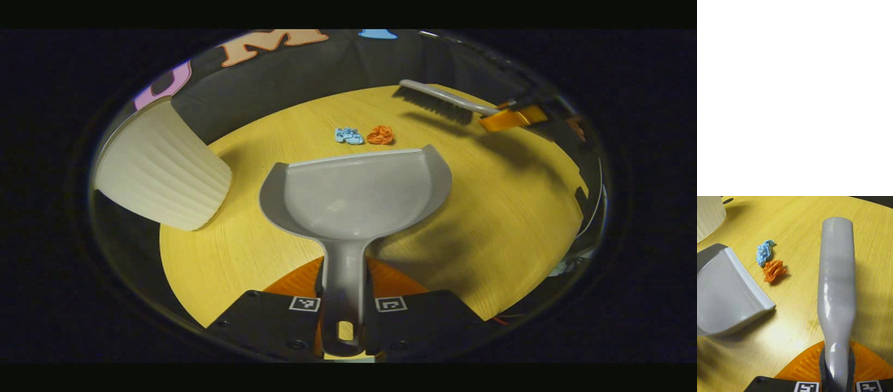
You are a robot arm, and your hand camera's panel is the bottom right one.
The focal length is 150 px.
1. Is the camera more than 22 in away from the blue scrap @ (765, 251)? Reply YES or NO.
NO
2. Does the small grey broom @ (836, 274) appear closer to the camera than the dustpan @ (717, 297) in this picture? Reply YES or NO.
YES
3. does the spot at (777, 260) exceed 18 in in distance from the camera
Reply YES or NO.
NO
